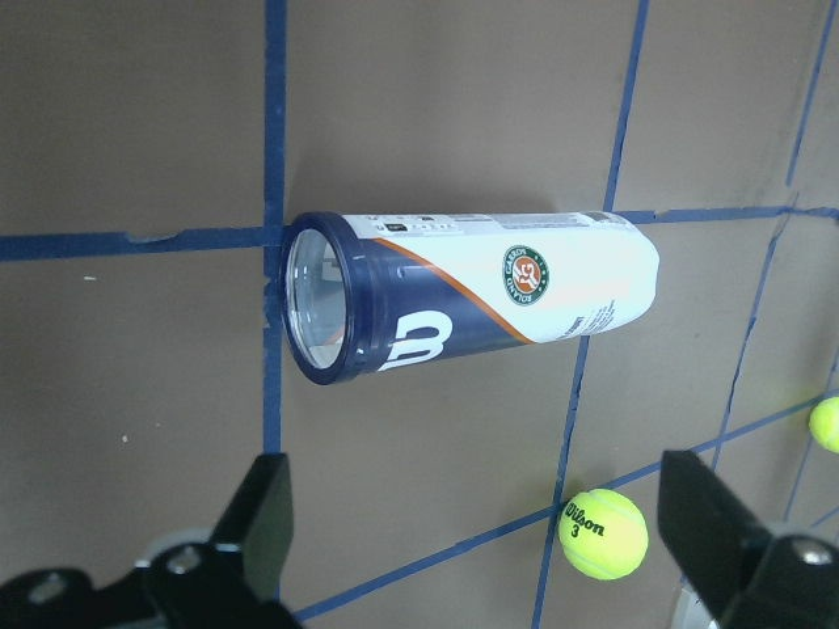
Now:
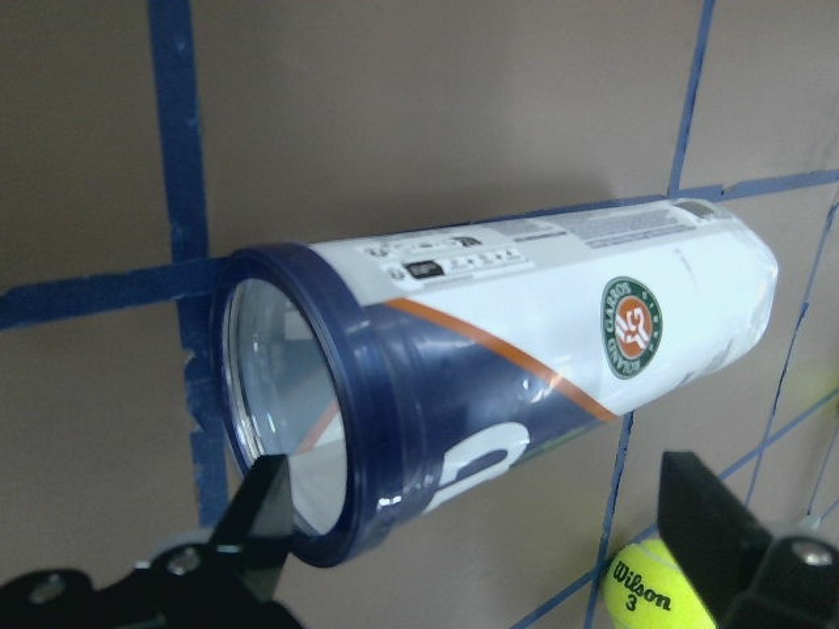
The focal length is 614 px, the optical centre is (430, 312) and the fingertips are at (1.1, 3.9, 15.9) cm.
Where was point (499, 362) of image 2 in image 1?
[432, 276]
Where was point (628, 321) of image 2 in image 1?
[522, 270]
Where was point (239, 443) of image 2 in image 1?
[290, 328]
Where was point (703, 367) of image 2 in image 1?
[592, 317]
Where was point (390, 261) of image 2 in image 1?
[377, 222]
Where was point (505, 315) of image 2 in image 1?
[439, 254]
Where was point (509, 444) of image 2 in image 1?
[439, 326]
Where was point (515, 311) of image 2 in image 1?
[446, 252]
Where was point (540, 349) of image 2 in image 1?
[459, 275]
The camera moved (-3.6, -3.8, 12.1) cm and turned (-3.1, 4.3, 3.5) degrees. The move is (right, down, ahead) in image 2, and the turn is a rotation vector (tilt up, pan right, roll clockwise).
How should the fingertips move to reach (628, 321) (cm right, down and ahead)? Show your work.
Match in image 1: (522, 270)
Lens distortion: small
With the camera's turn undone = (522, 270) rotated by (3.1, -4.3, -3.5) degrees = (472, 233)
Disparity in x = 472 − 628 = -156 px
Pixels from centre = 472 − 430 = 42 px
Depth = (focal length × move right − pixels from centre × move ahead) / disparity = (614 × (-3.6) − 42 × 12.1) / (-156) = (-2210.4 − 508.2) / (-156) = -2718.6 / (-156) = 17.4 cm
Right of the camera = (x − centre x) × depth / focal length = (628 − 430) × 17.4 / 614 = 5.6 cm
Down from the camera = (y − centre y) × depth / focal length = (321 − 312) × 17.4 / 614 = 0.3 cm
Offset = (right, down, depth) − fingertips = (5.6, 0.3, 17.4) − (1.1, 3.9, 15.9) = (4.5, -3.6, 1.5) cm
Would closing now pinch that exact spot? no
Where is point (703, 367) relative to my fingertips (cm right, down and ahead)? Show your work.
Match in image 1: (592, 317)
Lens distortion: small
With the camera's turn undone = (592, 317) rotated by (3.1, -4.3, -3.5) degrees = (543, 276)
Disparity in x = 543 − 703 = -160 px
Pixels from centre = 543 − 430 = 113 px
Depth = (focal length × move right − pixels from centre × move ahead) / disparity = (614 × (-3.6) − 113 × 12.1) / (-160) = (-2210.4 − 1367.3) / (-160) = -3577.7 / (-160) = 22.4 cm
Right of the camera = (x − centre x) × depth / focal length = (703 − 430) × 22.4 / 614 = 10.0 cm
Down from the camera = (y − centre y) × depth / focal length = (367 − 312) × 22.4 / 614 = 2.0 cm
Offset = (right, down, depth) − fingertips = (10.0, 2.0, 22.4) − (1.1, 3.9, 15.9) = (8.9, -1.9, 6.5) cm
Would closing now pinch that exact spot? no
